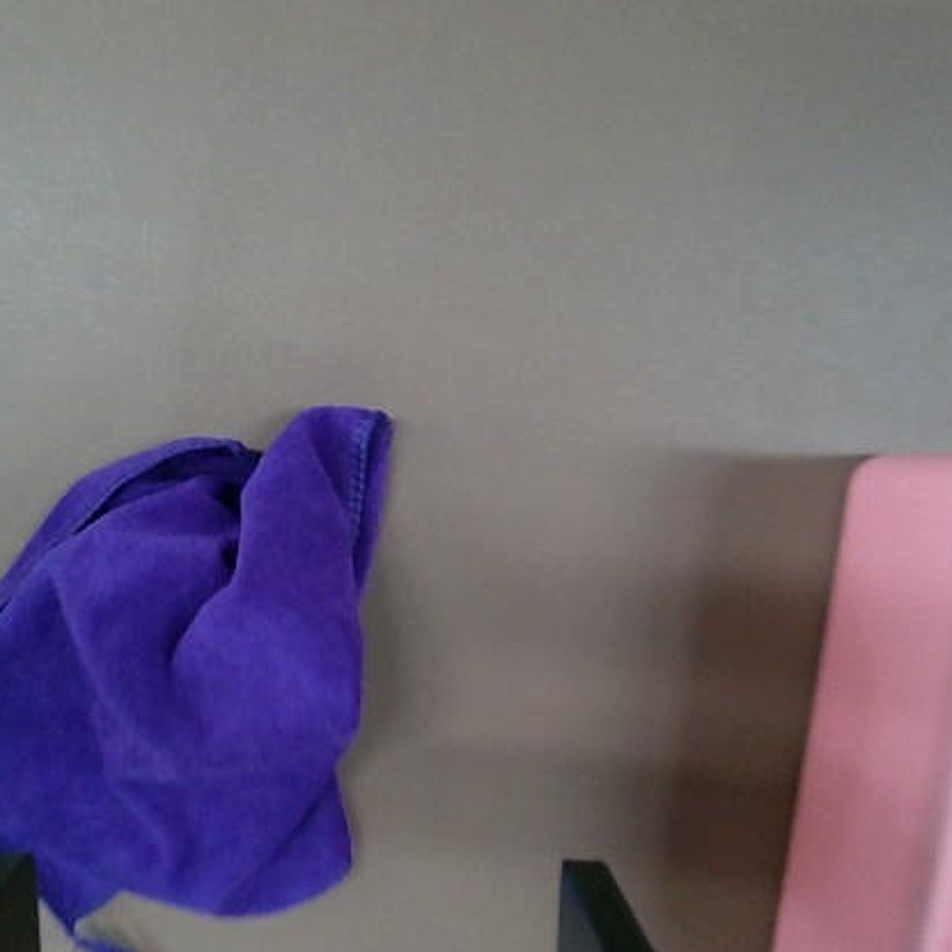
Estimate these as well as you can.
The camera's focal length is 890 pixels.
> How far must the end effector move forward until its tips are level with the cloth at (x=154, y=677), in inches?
~5.4in
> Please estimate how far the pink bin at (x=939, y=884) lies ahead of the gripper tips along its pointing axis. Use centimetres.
~7.9cm
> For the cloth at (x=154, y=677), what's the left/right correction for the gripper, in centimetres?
Left by 5.9cm
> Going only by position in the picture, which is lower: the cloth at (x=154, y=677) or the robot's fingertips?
The robot's fingertips
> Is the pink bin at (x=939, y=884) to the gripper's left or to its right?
Right
